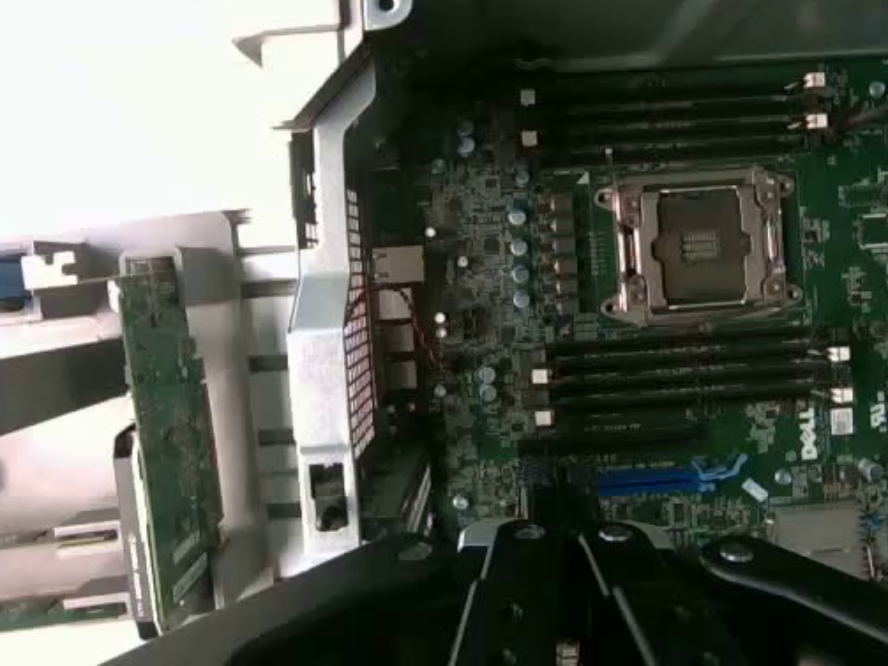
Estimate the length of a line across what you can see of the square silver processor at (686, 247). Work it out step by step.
Real span ≈ 8.3 cm
Edges: (619, 253), (781, 240)
Span in pixels = √((781 - 619)² + (253 - 240)²) = 163 px
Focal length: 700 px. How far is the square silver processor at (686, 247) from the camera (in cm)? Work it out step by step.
Depth = focal length × real span / span in pixels = 700 × 8.3 / 163 = 35.6 cm
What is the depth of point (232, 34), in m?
0.21
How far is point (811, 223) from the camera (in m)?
0.36
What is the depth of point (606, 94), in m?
0.35
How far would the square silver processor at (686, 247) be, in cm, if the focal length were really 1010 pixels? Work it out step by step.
Depth = focal length × real span / span in pixels = 1010 × 8.3 / 163 = 51.4 cm
